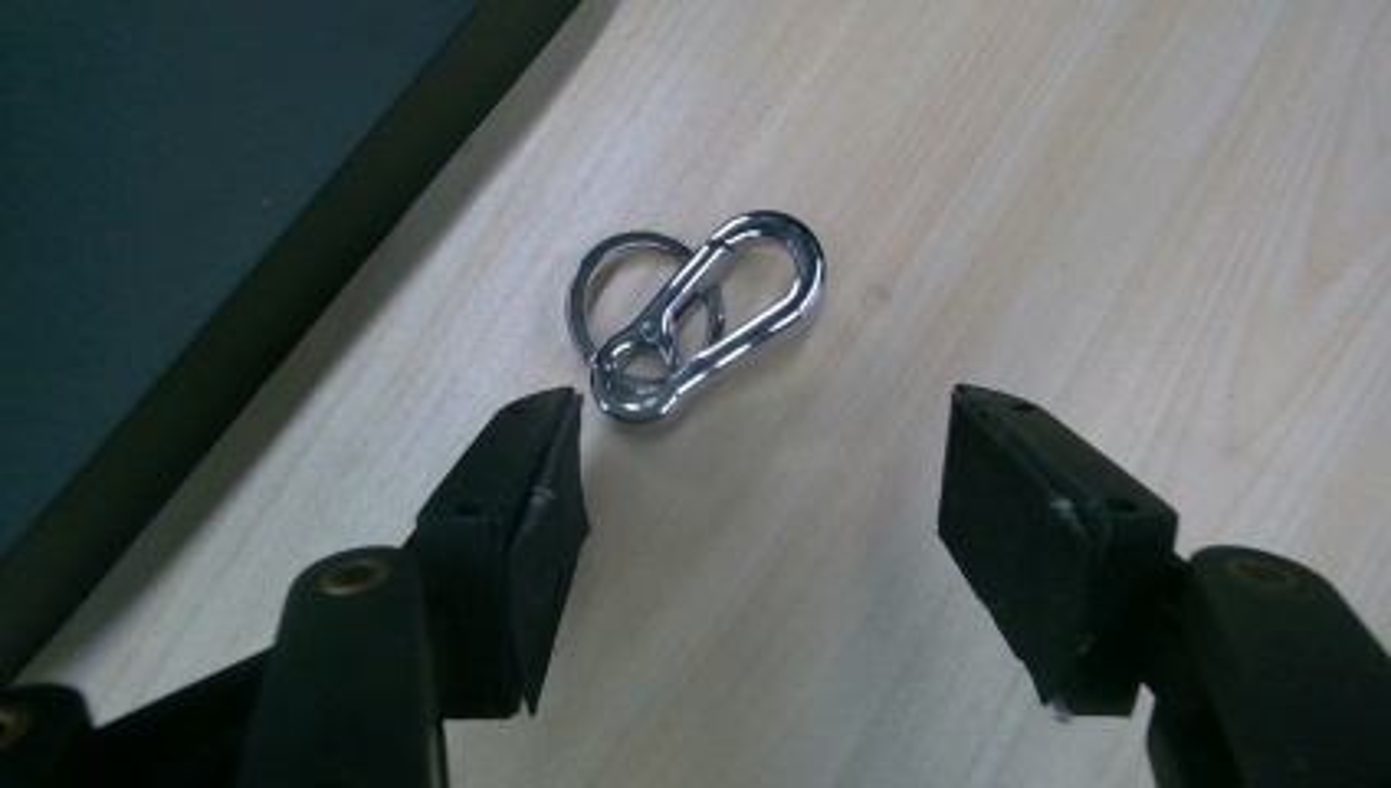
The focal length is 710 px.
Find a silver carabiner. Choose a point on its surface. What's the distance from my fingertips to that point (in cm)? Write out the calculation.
Where the fingertips would meet: pixel (756, 441), depth ≈ 11.4 cm
Silver carabiner: pixel (634, 398), depth ≈ 12.6 cm
Forward = object depth - fingertip depth = 12.6 - 11.4 = 1.2 cm
Right of the fingertips ≈ -2.0 cm
Down from the fingertips ≈ -0.7 cm
Straight-line distance = sqrt(forward^2 + right^2 + down^2) = sqrt(1.2^2 + (-2.0)^2 + (-0.7)^2) = 2.4 cm
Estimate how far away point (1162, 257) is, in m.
0.152
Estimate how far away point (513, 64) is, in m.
0.131
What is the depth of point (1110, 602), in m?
0.069
